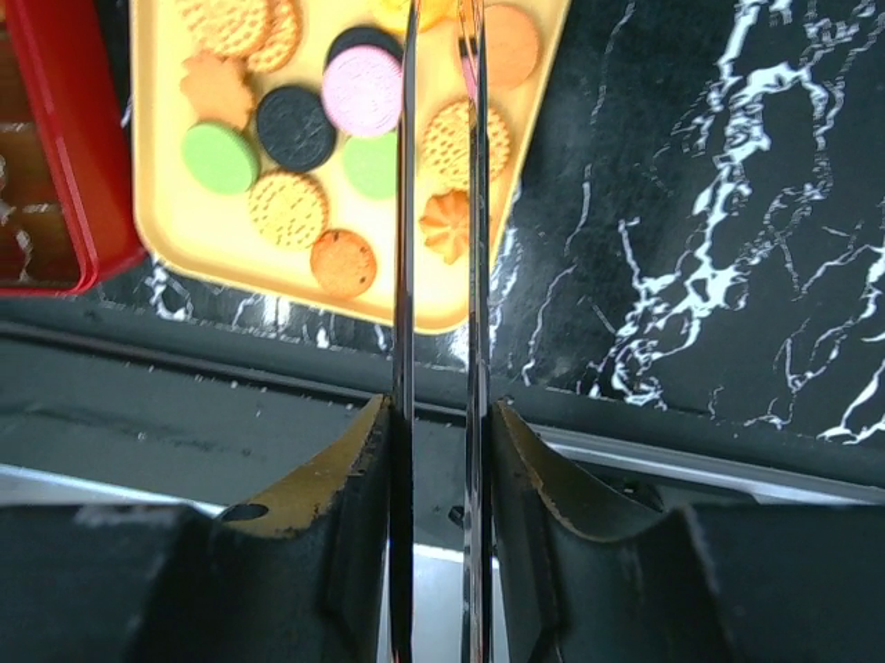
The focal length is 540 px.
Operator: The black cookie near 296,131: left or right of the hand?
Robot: left
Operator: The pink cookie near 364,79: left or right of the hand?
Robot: left
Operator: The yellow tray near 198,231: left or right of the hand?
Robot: left
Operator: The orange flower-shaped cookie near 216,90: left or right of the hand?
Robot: left
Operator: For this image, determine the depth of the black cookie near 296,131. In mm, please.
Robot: 300
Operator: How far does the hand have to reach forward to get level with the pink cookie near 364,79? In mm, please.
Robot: 203
